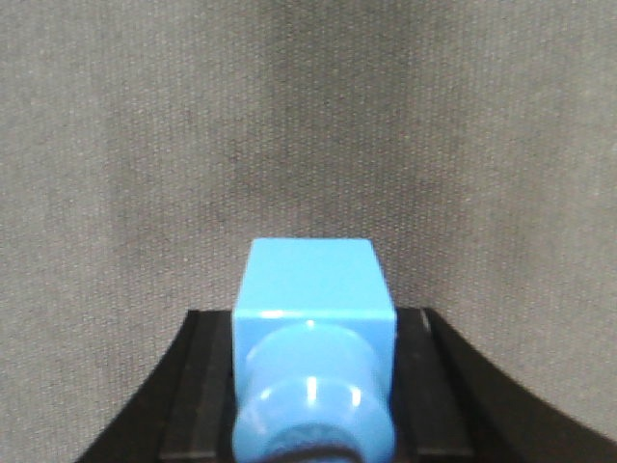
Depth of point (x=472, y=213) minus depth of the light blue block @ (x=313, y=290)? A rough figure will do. approximately 9cm
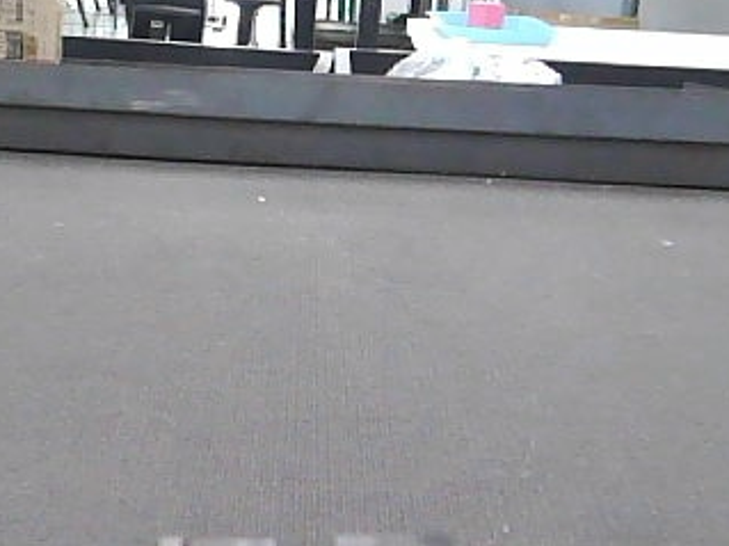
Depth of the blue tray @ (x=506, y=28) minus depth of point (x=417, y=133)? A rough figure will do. approximately 130cm
